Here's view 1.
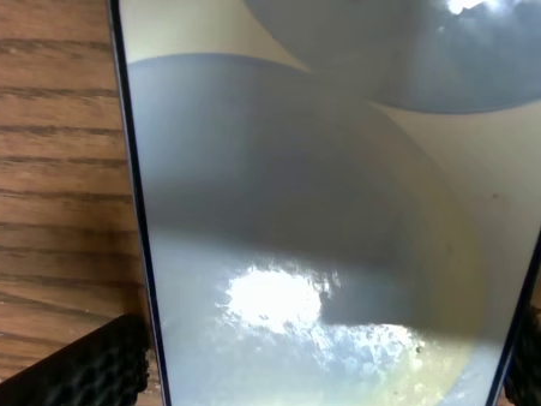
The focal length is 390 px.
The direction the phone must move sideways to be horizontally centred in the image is left.
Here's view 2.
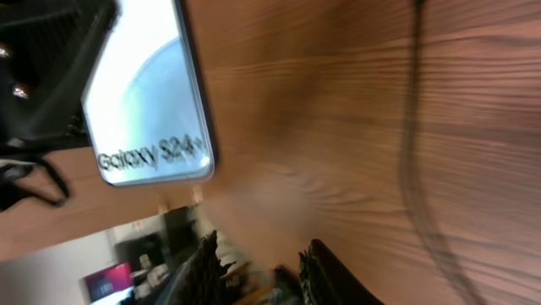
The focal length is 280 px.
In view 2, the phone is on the left.
